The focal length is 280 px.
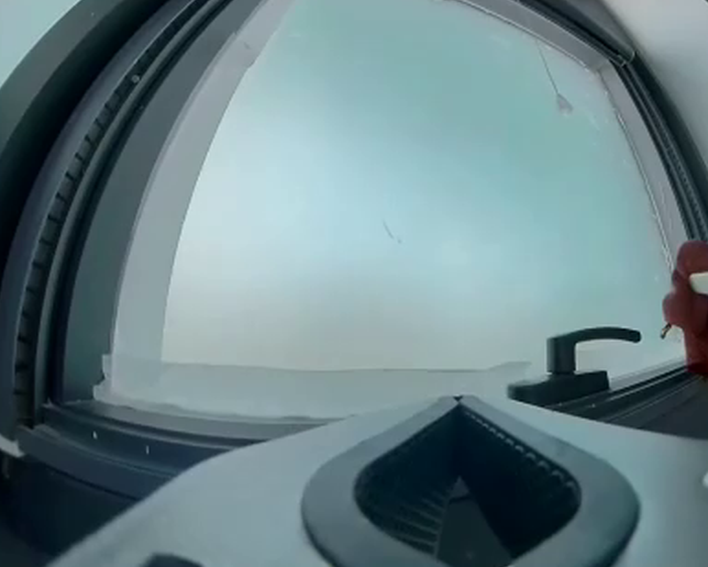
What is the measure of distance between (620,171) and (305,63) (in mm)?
574

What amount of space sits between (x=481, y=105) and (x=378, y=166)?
211mm

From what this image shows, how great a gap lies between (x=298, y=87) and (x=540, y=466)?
0.39m

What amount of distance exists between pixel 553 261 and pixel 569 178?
162 mm

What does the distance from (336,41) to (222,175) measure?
0.27m

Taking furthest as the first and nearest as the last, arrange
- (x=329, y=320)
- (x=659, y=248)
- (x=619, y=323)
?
(x=659, y=248) → (x=619, y=323) → (x=329, y=320)

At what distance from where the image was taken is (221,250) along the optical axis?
23.5 cm

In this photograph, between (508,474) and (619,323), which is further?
(619,323)

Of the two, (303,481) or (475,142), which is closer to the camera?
(303,481)

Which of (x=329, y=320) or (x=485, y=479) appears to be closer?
(x=485, y=479)

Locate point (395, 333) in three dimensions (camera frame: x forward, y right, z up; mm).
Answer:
(227, 33, -41)

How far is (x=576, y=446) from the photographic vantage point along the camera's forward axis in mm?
54

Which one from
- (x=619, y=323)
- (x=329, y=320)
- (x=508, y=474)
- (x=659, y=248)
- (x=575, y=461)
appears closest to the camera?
(x=575, y=461)

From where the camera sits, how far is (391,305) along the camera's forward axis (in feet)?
0.77

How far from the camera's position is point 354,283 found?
23.6cm

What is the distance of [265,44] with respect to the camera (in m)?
0.31

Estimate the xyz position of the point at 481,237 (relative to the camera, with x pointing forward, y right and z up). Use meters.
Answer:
(0.260, 0.128, 0.047)

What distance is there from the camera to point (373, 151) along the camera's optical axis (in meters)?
0.28

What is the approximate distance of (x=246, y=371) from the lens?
0.21m

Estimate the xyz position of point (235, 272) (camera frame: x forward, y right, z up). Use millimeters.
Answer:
(231, -96, 8)

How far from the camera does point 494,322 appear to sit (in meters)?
0.24

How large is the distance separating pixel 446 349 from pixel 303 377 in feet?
0.39

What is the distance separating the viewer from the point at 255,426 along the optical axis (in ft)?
0.65
